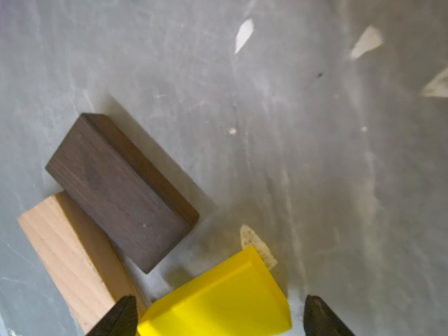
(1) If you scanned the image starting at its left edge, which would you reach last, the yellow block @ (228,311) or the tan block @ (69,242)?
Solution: the yellow block
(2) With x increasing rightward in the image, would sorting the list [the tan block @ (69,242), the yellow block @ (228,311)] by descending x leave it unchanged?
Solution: no
